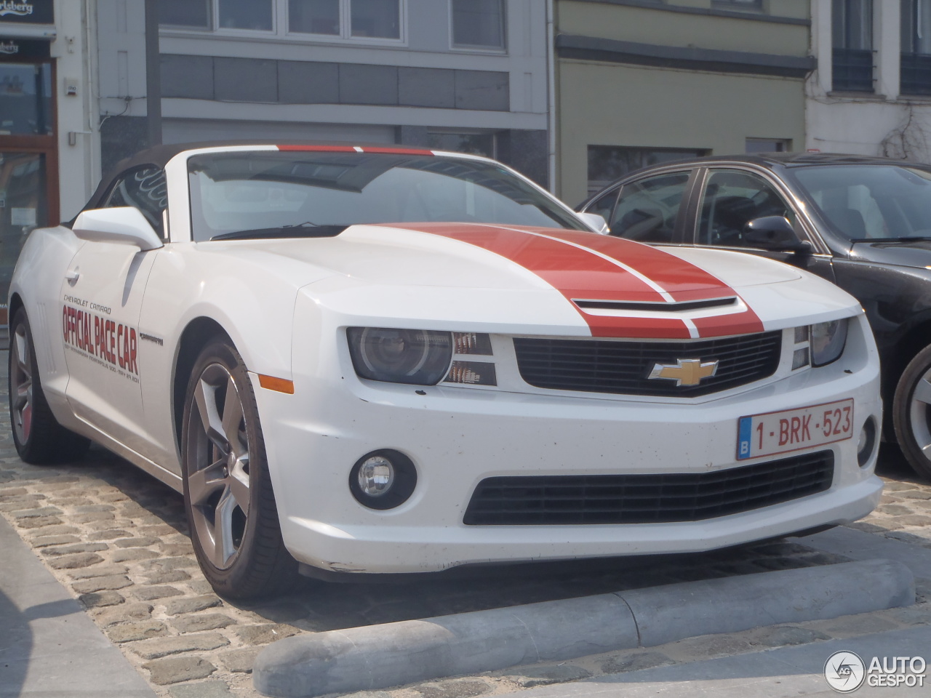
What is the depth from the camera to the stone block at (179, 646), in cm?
297.7
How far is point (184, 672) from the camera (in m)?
2.799
